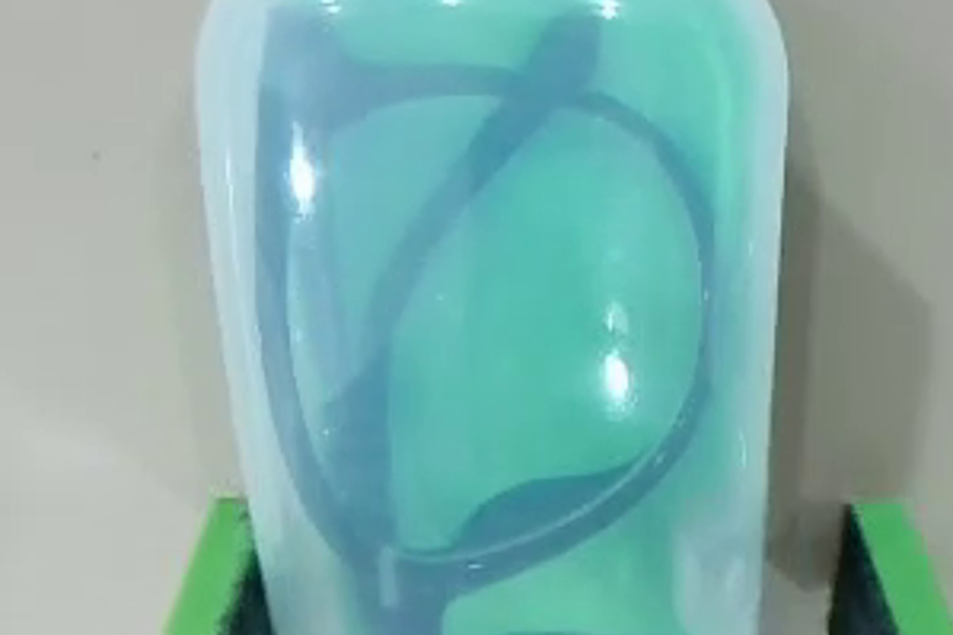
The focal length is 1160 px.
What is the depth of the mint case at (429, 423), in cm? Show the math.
True span ~ 6.1 cm
Endpoints: (237, 429), (769, 413)
Apparent span = sqrt((769 - 237)**2 + (429 - 413)**2) = 532 px
Depth = focal length * true span / apparent span = 1160 * 6.1 / 532 = 13.3 cm
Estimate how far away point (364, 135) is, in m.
0.12
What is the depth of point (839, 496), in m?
0.15
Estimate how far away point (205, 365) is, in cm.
15.0
